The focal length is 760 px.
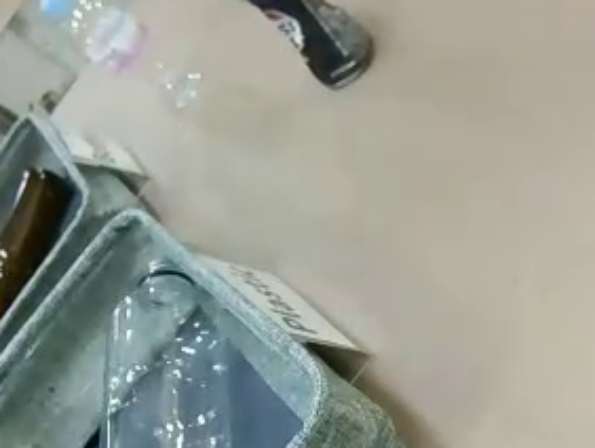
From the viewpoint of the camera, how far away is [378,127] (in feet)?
1.801

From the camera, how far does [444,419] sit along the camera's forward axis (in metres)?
0.398

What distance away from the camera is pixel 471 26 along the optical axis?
53.7 cm

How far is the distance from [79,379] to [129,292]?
0.265 feet

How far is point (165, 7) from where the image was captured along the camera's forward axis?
899mm

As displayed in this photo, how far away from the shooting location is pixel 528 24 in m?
0.502

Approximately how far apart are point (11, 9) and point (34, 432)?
1.647 metres

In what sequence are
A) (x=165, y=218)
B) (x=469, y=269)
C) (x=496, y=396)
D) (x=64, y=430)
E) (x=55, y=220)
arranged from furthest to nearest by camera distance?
(x=55, y=220)
(x=165, y=218)
(x=64, y=430)
(x=469, y=269)
(x=496, y=396)

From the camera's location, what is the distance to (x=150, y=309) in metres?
0.545

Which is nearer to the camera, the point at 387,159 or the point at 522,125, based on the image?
the point at 522,125

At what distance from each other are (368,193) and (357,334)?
0.106 m

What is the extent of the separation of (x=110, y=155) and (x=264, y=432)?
1.240ft

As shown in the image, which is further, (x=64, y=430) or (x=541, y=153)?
(x=64, y=430)

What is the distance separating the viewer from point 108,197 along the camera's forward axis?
0.645 m

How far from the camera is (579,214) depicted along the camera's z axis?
40.8 cm

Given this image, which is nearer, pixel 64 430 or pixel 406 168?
pixel 406 168

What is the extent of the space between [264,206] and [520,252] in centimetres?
22.6

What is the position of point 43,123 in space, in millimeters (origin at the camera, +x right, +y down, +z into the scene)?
(-253, -106, 743)

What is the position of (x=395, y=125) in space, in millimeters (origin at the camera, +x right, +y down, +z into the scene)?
(70, -70, 538)

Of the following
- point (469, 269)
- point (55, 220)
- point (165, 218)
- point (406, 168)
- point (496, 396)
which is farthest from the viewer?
point (55, 220)

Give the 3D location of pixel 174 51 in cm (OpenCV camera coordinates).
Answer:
(-13.1, -19.0, 82.1)

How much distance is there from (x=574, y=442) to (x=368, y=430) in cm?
10.2

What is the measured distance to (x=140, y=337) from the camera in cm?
53.9
